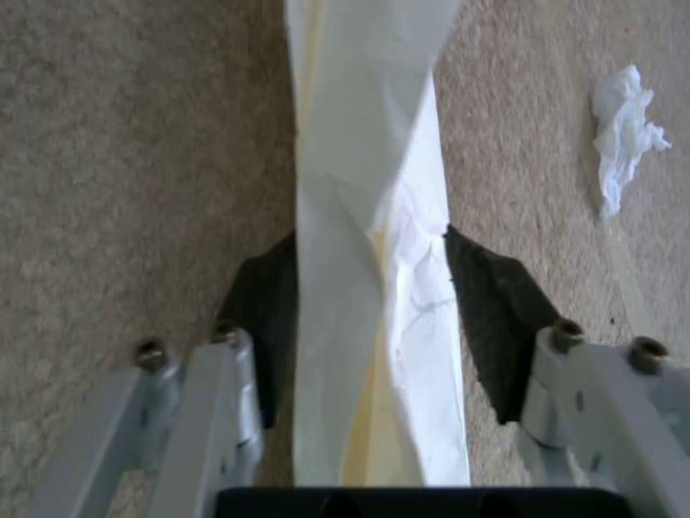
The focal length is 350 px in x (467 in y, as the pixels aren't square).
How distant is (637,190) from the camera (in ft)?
1.158

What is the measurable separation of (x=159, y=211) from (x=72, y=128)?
27 millimetres

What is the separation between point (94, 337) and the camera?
97 mm

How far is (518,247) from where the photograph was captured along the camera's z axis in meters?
0.220

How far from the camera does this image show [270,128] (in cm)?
13.3

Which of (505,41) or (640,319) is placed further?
(640,319)

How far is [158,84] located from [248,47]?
0.035 meters

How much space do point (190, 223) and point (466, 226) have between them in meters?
0.141

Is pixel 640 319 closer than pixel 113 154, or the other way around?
pixel 113 154

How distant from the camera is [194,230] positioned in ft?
0.374

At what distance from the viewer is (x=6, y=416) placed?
8.6 cm

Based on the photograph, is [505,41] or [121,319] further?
[505,41]

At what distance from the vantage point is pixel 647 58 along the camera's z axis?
39.4cm

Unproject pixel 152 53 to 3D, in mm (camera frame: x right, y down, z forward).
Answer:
(-62, -49, 111)

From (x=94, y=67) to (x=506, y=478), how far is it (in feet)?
0.769

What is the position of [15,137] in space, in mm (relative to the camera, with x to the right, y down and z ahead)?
(-86, -24, 91)

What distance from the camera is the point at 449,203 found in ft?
0.606

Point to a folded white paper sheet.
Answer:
(374,216)
